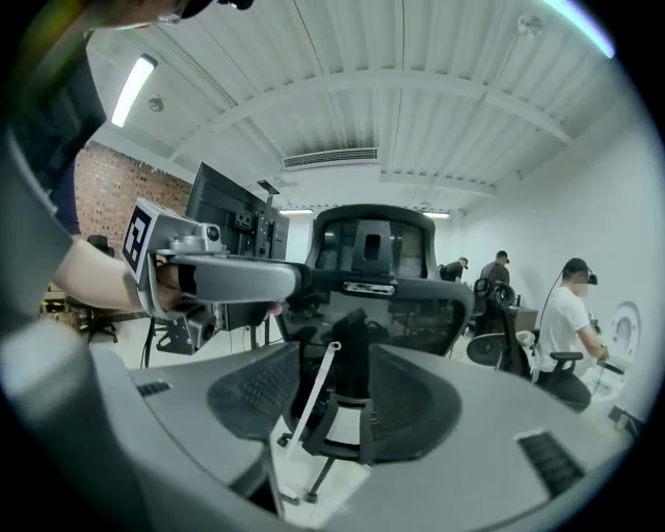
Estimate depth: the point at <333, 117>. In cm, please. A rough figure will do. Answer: Approx. 152 cm.
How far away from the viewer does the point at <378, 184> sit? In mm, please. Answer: Approx. 2717 mm.
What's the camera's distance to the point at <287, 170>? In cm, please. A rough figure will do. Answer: Approx. 226 cm.
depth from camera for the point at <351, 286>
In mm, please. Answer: Approx. 290 mm.
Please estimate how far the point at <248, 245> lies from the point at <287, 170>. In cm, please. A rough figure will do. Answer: Approx. 172 cm.
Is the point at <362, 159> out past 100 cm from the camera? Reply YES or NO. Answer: YES.
